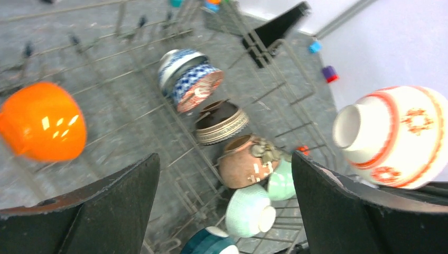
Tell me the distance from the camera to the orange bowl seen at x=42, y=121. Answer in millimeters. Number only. 283
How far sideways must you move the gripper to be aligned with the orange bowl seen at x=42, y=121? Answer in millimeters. left by 229
